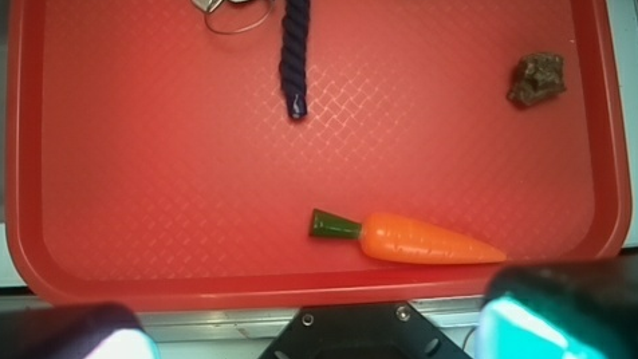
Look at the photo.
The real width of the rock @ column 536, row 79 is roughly 3.5cm.
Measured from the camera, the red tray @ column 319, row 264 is 29.1cm away.
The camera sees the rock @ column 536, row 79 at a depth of 29.5cm.
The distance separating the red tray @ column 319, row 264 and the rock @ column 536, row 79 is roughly 19.2cm.
